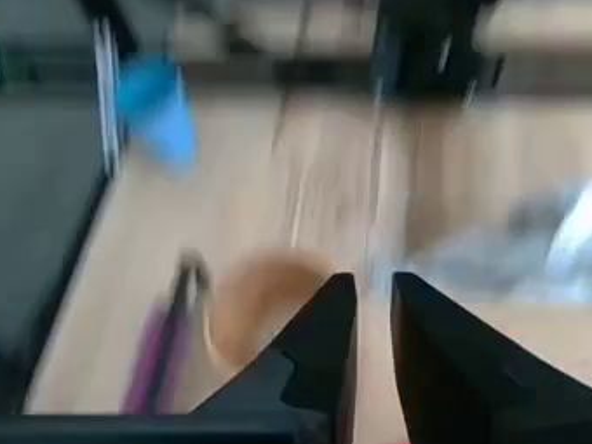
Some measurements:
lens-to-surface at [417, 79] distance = 65 centimeters
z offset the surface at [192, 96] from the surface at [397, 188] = 12 centimeters
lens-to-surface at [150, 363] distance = 55 centimeters
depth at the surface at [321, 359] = 7 centimeters
